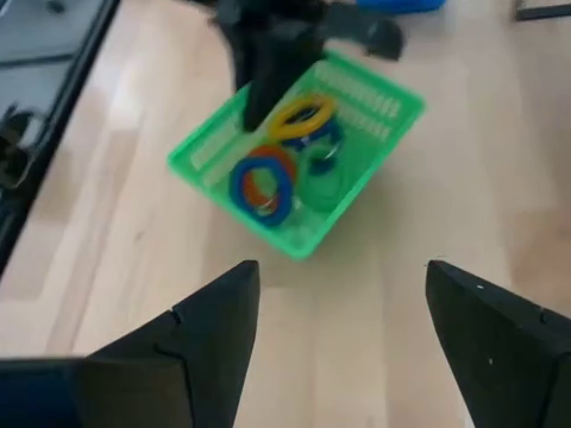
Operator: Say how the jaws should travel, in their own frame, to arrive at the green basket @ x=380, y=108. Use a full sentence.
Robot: The TCP reaches the green basket @ x=380, y=108 after a tool-frame translation of 1.5 in right, 1.1 in up and 7.6 in forward.
